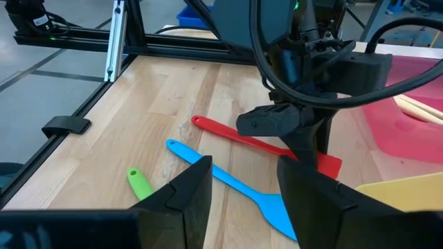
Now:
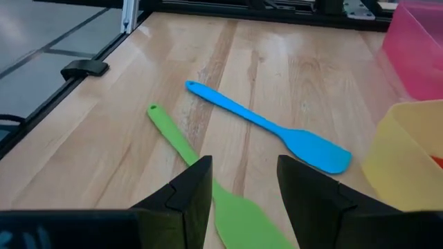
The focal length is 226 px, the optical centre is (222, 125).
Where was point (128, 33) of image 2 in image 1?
[112, 81]
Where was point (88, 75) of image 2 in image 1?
[70, 132]
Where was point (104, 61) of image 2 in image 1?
[86, 116]
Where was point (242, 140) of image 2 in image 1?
[220, 206]
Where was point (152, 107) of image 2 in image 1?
[132, 173]
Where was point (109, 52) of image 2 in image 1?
[91, 105]
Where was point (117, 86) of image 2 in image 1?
[98, 146]
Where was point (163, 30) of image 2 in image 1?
[146, 78]
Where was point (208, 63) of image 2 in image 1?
[189, 115]
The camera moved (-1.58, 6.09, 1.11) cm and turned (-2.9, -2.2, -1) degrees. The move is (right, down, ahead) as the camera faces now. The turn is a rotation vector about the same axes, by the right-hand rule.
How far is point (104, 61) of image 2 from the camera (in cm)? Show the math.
Match in image 1: (86, 116)
Lens distortion: small
Corrected for the turn = (86, 116) rotated by (2.9, 2.2, 1) degrees = (97, 103)
Disparity in y = 103 - 61 = 42 px
Pixels from centre = 103 - 125 = -22 px
Depth = (focal length · move down - pixels from centre · move ahead) / disparity = (226 · 6.09 - (-22) · 1.11) / 42 = (1376.34 - (-24.42)) / 42 = 1400.76 / 42 = 33.4 cm
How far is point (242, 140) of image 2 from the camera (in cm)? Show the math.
Match in image 1: (220, 206)
Lens distortion: small
Corrected for the turn = (220, 206) rotated by (2.9, 2.2, 1) degrees = (227, 193)
Disparity in y = 193 - 140 = 53 px
Pixels from centre = 193 - 125 = 68 px
Depth = (focal length · move down - pixels from centre · move ahead) / disparity = (226 · 6.09 - 68 · 1.11) / 53 = (1376.34 - 75.48) / 53 = 1300.86 / 53 = 24.5 cm
